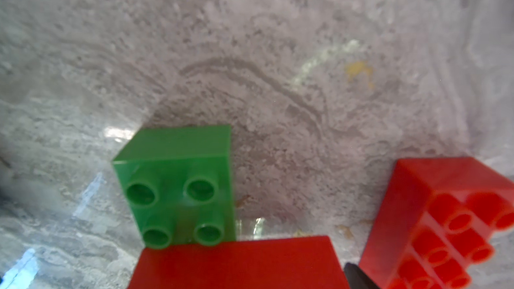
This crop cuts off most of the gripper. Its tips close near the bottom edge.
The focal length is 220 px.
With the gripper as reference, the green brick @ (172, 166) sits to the left.
